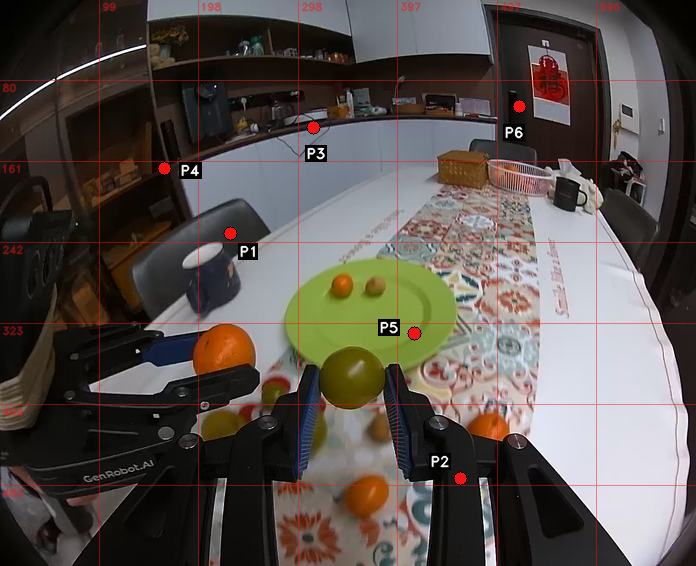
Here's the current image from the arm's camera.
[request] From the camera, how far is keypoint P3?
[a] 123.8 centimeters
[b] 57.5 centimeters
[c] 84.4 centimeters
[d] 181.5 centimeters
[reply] a
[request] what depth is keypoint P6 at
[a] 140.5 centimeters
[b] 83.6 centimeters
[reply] a
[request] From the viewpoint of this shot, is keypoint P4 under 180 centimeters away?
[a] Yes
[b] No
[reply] a
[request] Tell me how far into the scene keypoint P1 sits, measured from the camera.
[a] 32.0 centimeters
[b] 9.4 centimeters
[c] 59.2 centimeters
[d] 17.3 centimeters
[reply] c
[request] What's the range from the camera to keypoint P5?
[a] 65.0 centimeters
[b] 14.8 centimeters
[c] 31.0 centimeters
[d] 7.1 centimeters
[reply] c
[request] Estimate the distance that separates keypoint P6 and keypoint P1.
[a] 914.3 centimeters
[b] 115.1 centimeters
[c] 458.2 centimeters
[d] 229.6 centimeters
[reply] d
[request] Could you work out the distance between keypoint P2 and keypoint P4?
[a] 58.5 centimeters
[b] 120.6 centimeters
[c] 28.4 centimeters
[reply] b
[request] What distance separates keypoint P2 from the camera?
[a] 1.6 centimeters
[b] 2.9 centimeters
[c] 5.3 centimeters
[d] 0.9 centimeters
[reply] c
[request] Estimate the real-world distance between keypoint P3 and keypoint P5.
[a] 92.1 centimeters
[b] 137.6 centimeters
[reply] b
